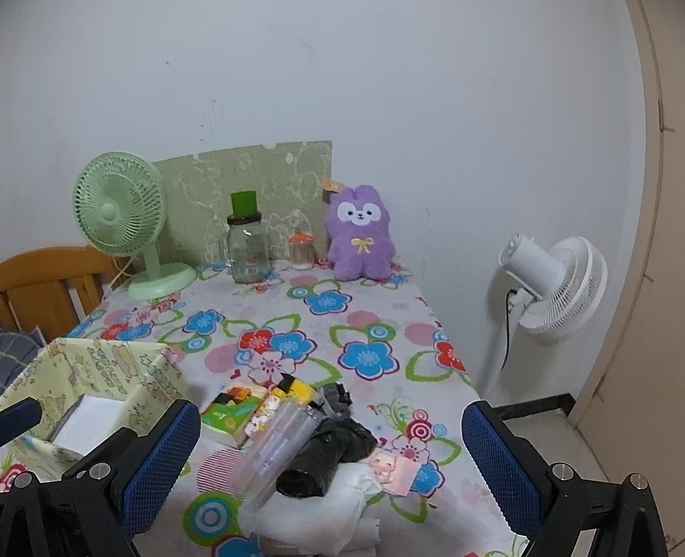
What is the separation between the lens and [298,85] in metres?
0.617

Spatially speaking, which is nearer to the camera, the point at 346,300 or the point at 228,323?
the point at 228,323

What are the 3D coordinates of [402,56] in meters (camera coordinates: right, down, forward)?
(0.143, -0.521, 0.599)

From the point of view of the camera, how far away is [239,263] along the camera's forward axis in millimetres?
623

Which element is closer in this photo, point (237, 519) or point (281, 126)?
point (237, 519)

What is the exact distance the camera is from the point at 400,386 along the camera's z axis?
0.357 m

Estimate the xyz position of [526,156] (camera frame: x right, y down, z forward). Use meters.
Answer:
(0.491, -0.338, 0.702)

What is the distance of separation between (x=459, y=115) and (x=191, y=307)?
735 mm

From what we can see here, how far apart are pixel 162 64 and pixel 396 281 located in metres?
0.766

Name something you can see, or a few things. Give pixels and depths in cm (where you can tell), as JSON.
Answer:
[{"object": "purple plush rabbit", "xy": [359, 232], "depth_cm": 63.4}, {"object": "pale yellow fabric box", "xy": [112, 372], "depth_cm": 28.1}, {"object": "small pink card", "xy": [395, 470], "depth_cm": 24.1}, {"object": "green tissue pack", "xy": [233, 413], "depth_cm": 28.2}, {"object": "white floor fan", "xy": [554, 283], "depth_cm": 61.8}, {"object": "clear plastic packet", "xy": [282, 449]}]

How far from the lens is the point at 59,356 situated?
10.62 inches

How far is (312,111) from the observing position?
0.646 metres

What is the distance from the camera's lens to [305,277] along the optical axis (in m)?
0.663

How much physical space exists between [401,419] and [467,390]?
9.7cm

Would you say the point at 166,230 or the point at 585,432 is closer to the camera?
the point at 166,230

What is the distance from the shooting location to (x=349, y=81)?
2.037 feet

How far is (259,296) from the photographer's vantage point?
0.581 meters

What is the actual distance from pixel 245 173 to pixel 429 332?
0.535 meters
